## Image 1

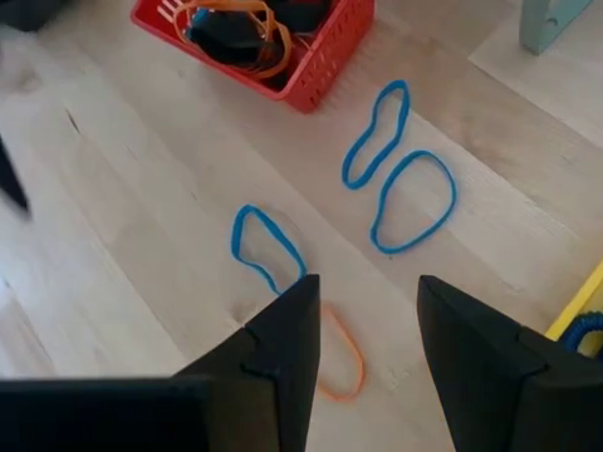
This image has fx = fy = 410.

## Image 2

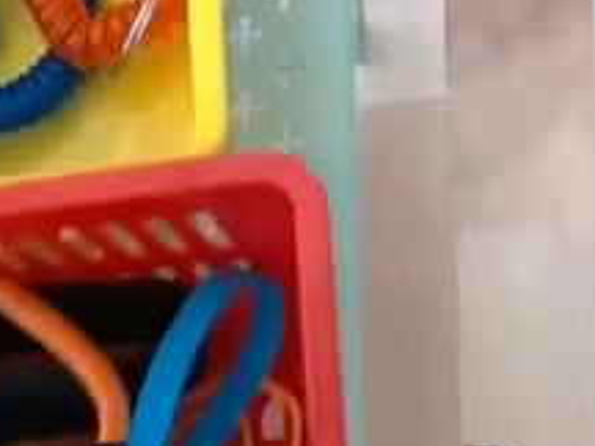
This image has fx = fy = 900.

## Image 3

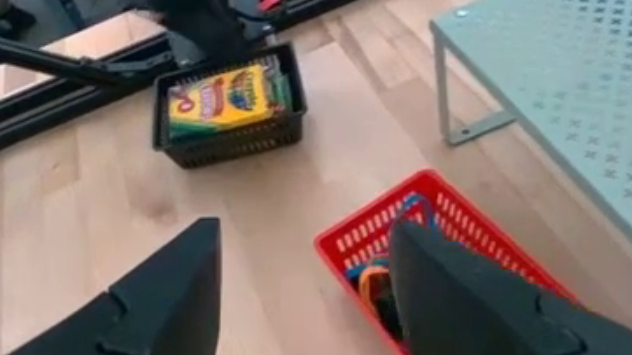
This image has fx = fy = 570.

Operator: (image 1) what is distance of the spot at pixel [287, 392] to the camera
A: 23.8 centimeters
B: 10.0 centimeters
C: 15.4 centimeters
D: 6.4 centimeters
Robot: D: 6.4 centimeters
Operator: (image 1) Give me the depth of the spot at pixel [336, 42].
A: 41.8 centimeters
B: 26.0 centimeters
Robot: B: 26.0 centimeters
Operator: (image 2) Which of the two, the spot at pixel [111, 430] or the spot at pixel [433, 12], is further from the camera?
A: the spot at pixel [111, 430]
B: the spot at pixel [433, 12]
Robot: B: the spot at pixel [433, 12]
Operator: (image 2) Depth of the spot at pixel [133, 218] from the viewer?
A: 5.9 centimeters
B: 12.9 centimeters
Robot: B: 12.9 centimeters
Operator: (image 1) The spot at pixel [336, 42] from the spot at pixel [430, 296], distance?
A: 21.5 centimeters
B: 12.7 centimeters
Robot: A: 21.5 centimeters
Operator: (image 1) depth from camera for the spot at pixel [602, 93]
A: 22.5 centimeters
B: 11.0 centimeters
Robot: A: 22.5 centimeters
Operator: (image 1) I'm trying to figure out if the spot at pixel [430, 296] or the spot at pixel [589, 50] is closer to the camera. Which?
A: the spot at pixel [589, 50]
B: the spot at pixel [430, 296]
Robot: B: the spot at pixel [430, 296]
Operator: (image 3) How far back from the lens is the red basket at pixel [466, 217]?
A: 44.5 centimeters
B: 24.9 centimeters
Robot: A: 44.5 centimeters
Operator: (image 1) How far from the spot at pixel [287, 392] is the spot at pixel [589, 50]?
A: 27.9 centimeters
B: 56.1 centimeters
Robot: A: 27.9 centimeters
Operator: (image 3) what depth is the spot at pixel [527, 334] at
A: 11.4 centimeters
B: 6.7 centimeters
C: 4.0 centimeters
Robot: B: 6.7 centimeters
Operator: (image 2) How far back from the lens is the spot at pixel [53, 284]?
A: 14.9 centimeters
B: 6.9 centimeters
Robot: A: 14.9 centimeters
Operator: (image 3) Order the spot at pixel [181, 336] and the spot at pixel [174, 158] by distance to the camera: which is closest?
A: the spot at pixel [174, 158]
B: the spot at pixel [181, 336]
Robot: B: the spot at pixel [181, 336]
